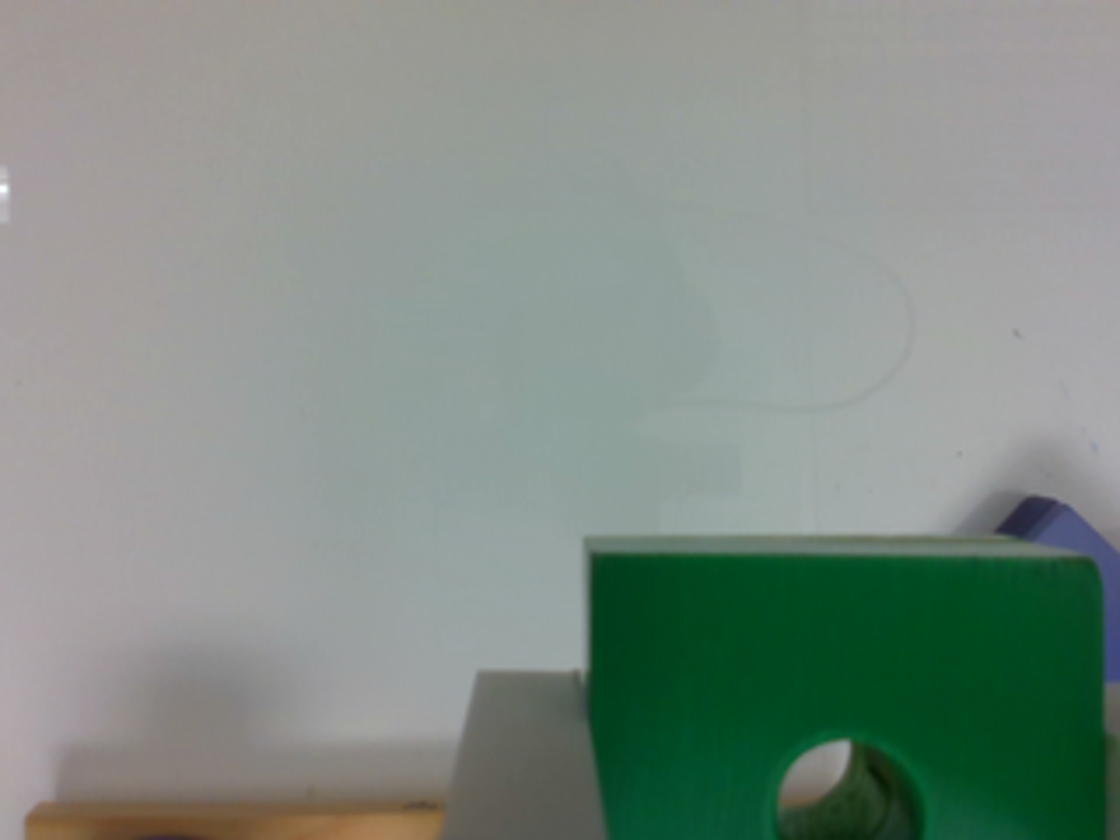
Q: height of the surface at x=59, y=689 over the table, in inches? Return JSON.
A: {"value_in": 0.0}
